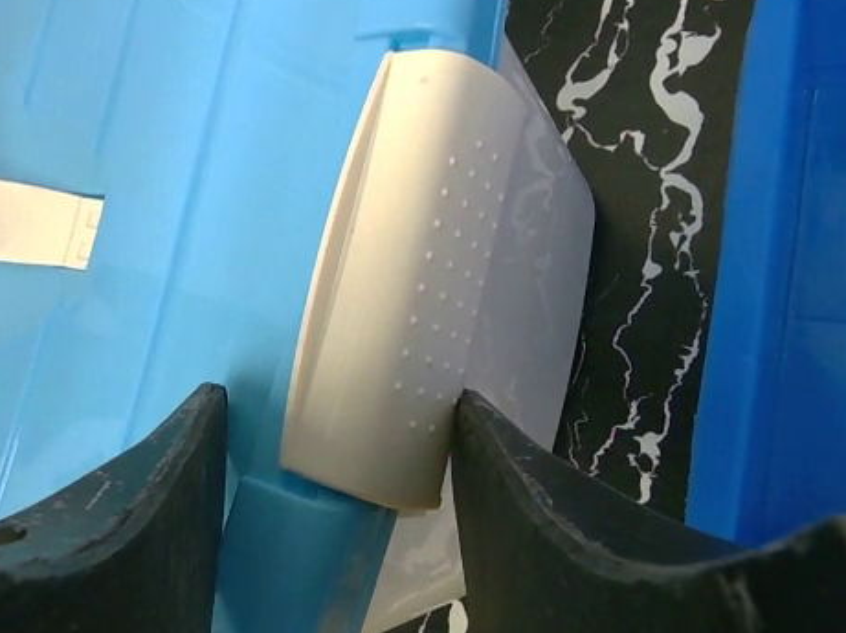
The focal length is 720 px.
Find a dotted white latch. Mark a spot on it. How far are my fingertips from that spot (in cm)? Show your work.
Where the fingertips would meet: pixel (345, 411), depth ≈ 14.9 cm
Dotted white latch: pixel (393, 301), depth ≈ 12.7 cm
Forward = object depth - fingertip depth = 12.7 - 14.9 = -2.2 cm
Right of the fingertips ≈ 0.9 cm
Down from the fingertips ≈ -2.2 cm
Total distance = √(forward² + right² + down²) = √((-2.2)² + 0.9² + (-2.2)²) = 3.2 cm
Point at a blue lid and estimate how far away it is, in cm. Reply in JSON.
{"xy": [156, 43], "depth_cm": 19.1}
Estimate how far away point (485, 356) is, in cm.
16.4
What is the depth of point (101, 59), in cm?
20.4
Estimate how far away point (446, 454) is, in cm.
13.4
